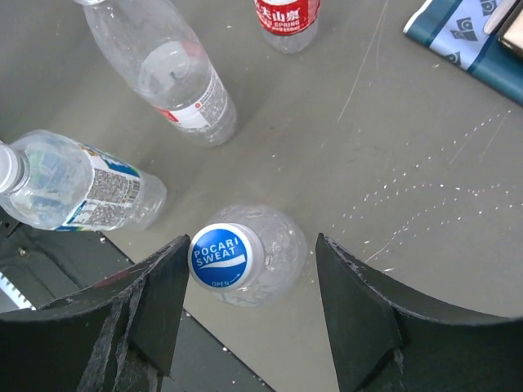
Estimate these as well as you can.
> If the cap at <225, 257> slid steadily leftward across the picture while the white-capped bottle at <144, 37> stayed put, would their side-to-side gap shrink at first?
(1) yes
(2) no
(1) yes
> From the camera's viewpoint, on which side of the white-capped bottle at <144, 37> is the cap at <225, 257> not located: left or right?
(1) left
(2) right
(1) left
